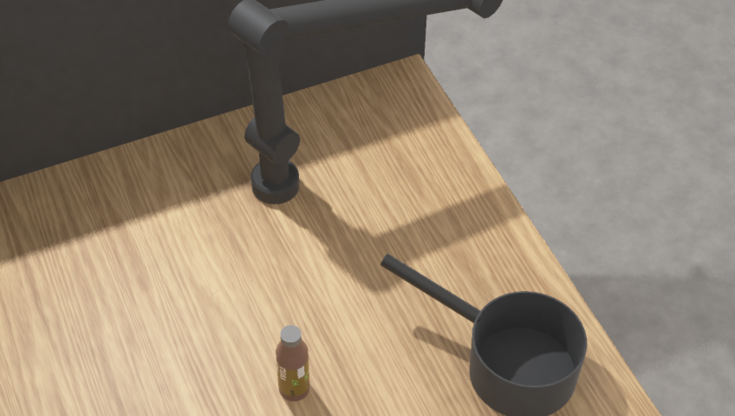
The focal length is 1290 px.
Query: What is the distance between the camera and pixel (595,305)?
(A) 10 feet (B) 16 feet
Result: (A) 10 feet
Query: What's the 3D distance pixel (42,202) to the pot at (515,346)?
(A) 6 feet (B) 12 feet (C) 3 feet
Result: (C) 3 feet
Query: depth from camera for the pot at (515,346)
(A) 11 feet (B) 7 feet
Result: (B) 7 feet
Query: So which is further, pixel (42,202) or the bottle at (292,365)?
(A) the bottle at (292,365) (B) pixel (42,202)
Result: (B) pixel (42,202)
Query: How far from the camera would you say pixel (580,347) is?
(A) 24 feet (B) 6 feet (C) 3 feet (D) 12 feet
Result: (B) 6 feet
Query: Need depth of pixel (497,405) from the camera.
(A) 3 feet (B) 1 foot (C) 2 feet (D) 6 feet
Result: (D) 6 feet
